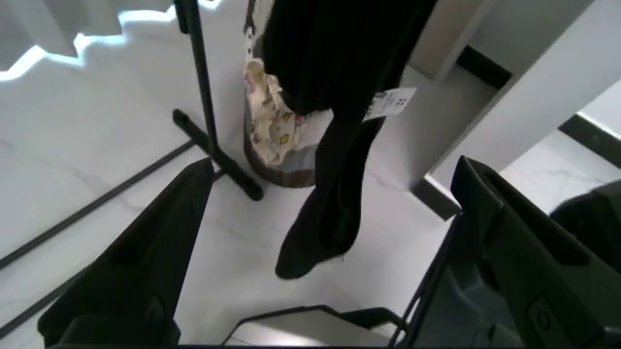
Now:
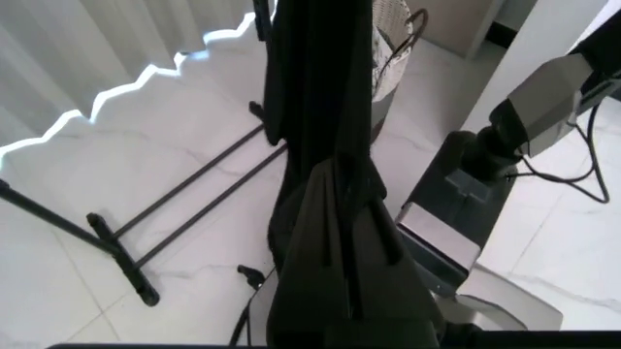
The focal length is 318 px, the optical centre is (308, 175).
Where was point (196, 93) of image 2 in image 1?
[101, 91]
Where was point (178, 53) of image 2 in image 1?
[79, 35]
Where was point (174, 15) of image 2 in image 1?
out of view
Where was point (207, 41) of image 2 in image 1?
[124, 22]
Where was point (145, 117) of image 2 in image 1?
[15, 118]
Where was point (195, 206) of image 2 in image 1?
[78, 259]
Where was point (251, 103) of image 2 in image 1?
[176, 112]
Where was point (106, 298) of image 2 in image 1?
out of view
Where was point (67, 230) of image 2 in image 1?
out of view
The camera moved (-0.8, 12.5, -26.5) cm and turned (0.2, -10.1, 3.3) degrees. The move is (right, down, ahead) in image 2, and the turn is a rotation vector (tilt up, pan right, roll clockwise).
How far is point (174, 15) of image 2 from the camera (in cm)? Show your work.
In image 1: out of view, so can't triangulate
Estimated depth ≈ 133.4 cm
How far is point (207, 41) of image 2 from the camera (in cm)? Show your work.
In image 1: (124, 22)
Lens distortion: small
Without the rotation = (124, 22) rotated by (-0.2, 10.1, -3.3) degrees = (185, 44)
Disparity in x = 185 - 207 = -22 px
Pixels from centre = 185 - 308 = -123 px
Depth = (focal length × move right - pixels from centre × move ahead) / disparity = (318 × (-0.8) - (-123) × (-26.5)) / (-22) = (-254.4 - 3259.5) / (-22) = -3513.9 / (-22) = 159.7 cm
